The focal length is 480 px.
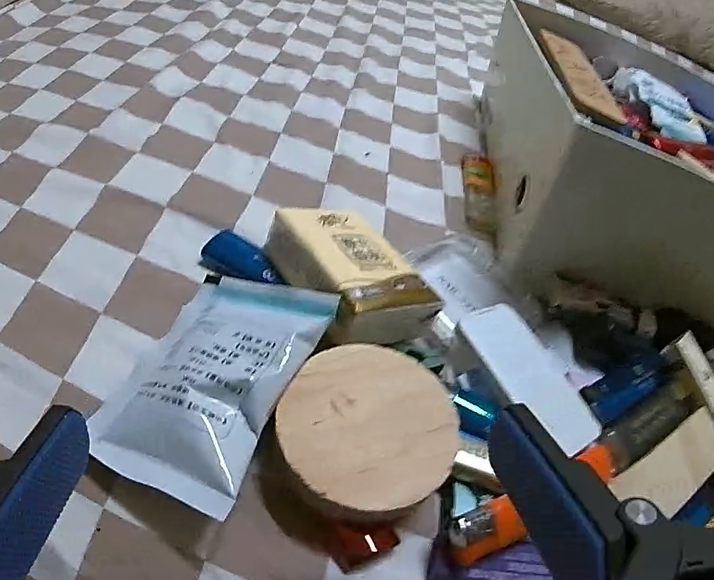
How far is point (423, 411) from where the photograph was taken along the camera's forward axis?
17.0cm

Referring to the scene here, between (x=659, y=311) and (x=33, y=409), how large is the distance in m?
0.338

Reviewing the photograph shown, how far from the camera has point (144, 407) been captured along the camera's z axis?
0.487 feet

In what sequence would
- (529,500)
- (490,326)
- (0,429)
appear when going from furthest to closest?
(490,326)
(0,429)
(529,500)

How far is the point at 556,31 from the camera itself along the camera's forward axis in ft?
1.235

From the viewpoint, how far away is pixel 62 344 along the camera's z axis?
0.173 meters

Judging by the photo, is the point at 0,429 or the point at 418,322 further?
the point at 418,322

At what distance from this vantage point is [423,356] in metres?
0.212

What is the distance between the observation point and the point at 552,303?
0.833 ft

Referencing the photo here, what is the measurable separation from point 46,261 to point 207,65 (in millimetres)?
242

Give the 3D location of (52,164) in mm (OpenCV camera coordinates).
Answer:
(-179, -75, 239)

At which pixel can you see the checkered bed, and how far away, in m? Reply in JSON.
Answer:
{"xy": [70, 143], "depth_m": 0.255}

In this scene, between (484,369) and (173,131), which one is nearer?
(484,369)

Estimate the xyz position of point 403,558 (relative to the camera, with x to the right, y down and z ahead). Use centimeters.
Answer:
(2.0, 9.7, 15.7)

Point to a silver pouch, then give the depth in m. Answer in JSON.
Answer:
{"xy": [211, 386], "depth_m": 0.154}

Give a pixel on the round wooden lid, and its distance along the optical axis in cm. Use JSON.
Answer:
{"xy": [366, 429], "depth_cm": 16.0}

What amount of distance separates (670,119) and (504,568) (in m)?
0.324

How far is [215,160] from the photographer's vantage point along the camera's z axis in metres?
0.279

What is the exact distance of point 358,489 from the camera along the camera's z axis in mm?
145

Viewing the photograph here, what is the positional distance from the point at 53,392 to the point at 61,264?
7.1cm
